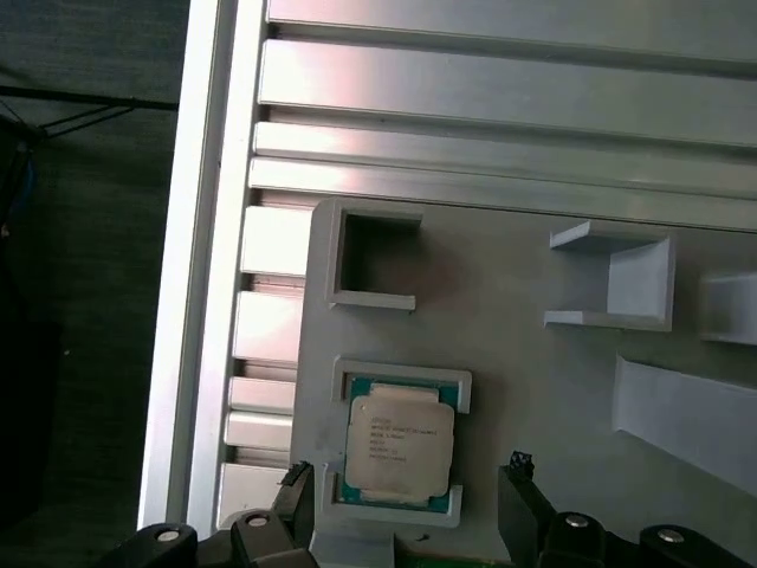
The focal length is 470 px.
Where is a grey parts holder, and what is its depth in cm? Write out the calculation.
Position in the image: (634, 275)
Opposite edges: (607, 326), (614, 229)
Apparent size = √((614 − 607)² + (326 − 229)²) = 97 px
Physical size ≈ 3.6 cm
Distance = focal length × physical size / apparent size = 470 × 3.6 / 97 = 17.4 cm
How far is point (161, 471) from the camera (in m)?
0.21
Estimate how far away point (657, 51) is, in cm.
21.6
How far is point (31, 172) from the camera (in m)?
1.05
